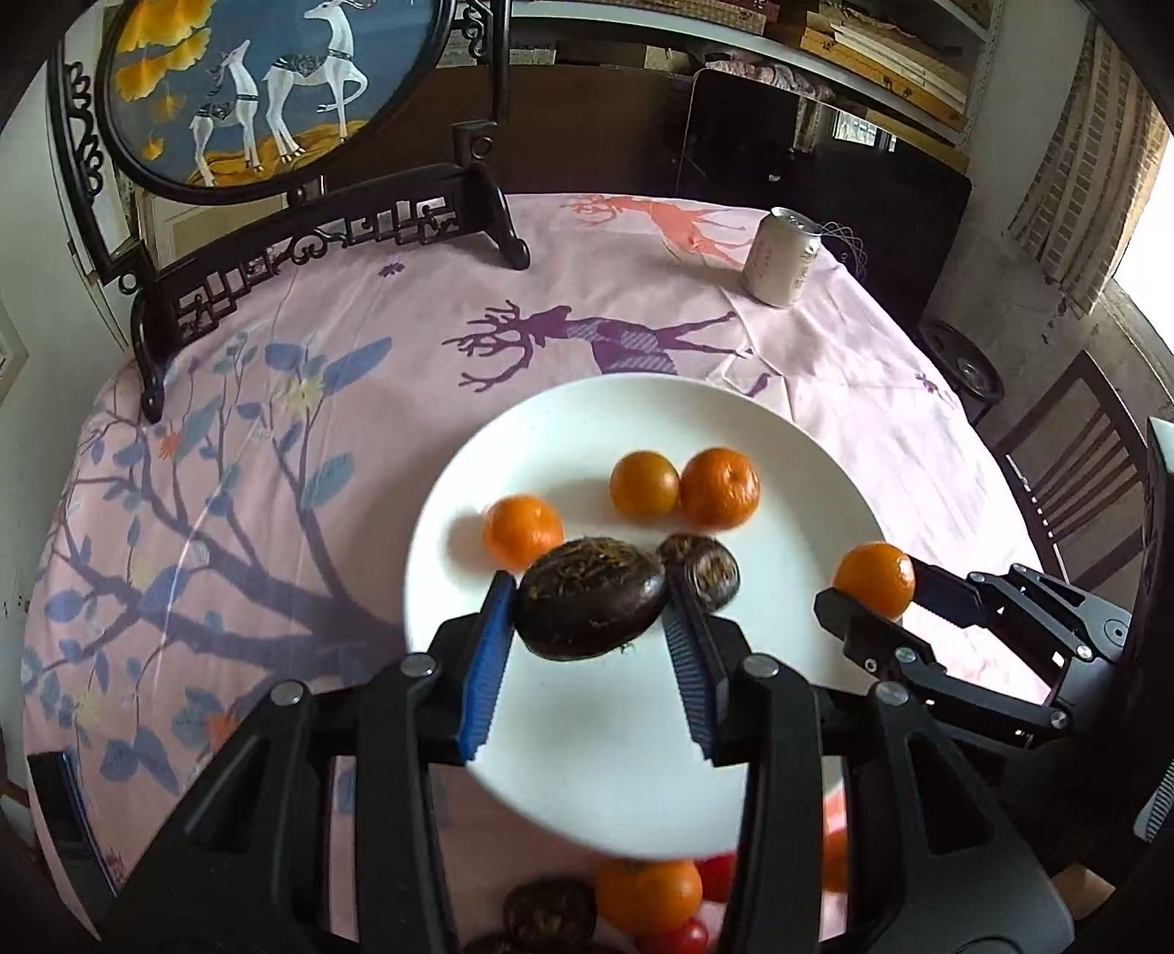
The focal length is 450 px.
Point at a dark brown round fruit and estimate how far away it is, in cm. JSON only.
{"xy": [593, 594], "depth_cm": 10.7}
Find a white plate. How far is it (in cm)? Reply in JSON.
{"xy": [588, 746], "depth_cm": 17.2}
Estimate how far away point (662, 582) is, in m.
0.114
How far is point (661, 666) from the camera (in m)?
0.198
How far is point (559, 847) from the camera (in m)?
0.146
